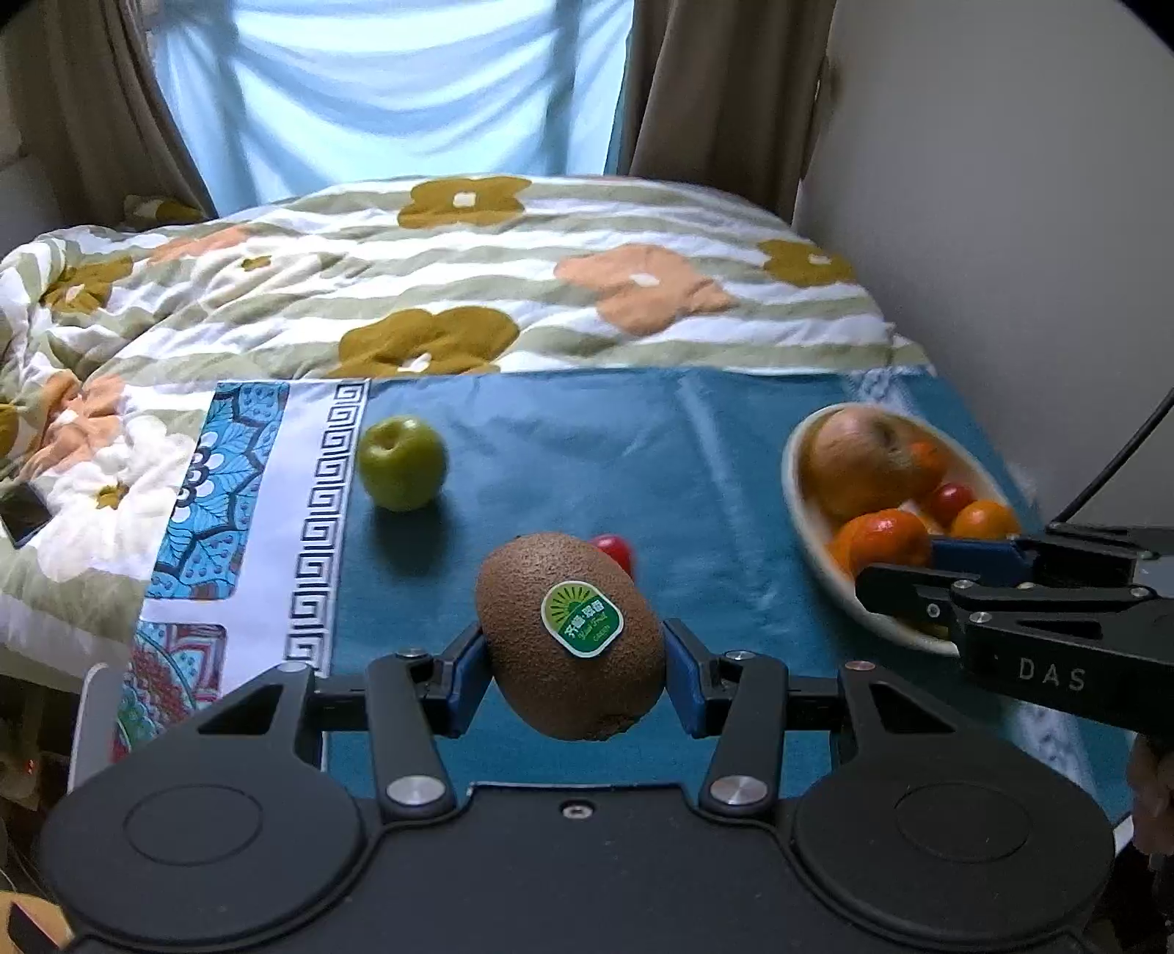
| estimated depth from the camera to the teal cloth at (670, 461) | 36 centimeters |
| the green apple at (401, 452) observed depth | 28 centimeters |
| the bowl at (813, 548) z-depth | 28 centimeters |
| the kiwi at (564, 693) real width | 4 centimeters |
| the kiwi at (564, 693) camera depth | 13 centimeters |
